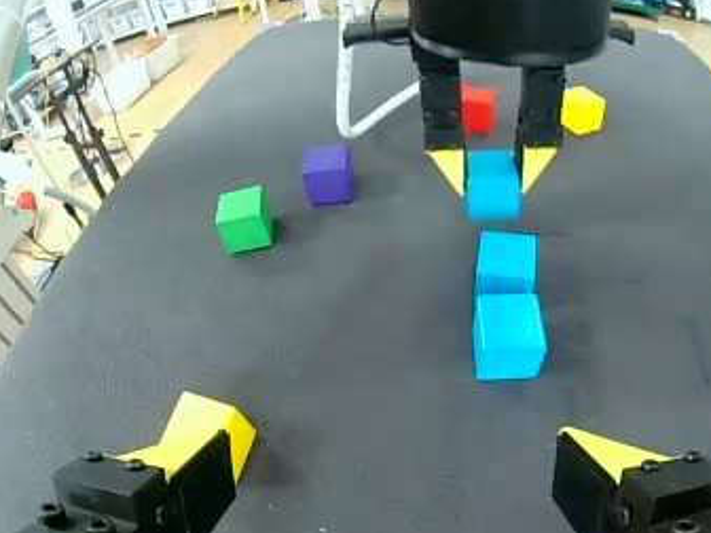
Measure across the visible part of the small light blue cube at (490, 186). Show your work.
Physical size ~ 3.0 cm
Edges: (466, 186), (519, 186)
Apparent size = 519 - 466 = 53 px
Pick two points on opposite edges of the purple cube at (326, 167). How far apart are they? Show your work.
Physical size ~ 4.0 cm
Edges: (324, 147), (331, 204)
Apparent size = sqrt((331 - 324)**2 + (204 - 147)**2) = 57 px
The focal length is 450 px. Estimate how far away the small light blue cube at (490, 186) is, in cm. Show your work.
Distance from the camera = focal length * physical size / apparent size = 450 * 3.0 / 53 = 25.5 cm
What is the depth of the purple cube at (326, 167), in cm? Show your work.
Distance from the camera = focal length * physical size / apparent size = 450 * 4.0 / 57 = 31.6 cm
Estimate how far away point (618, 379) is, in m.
0.205
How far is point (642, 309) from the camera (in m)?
0.232
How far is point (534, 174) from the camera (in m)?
0.240
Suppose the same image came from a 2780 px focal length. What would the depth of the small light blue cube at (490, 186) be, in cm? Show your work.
Distance from the camera = focal length * physical size / apparent size = 2780 * 3.0 / 53 = 157.4 cm
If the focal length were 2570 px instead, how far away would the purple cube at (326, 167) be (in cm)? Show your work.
Distance from the camera = focal length * physical size / apparent size = 2570 * 4.0 / 57 = 180.4 cm
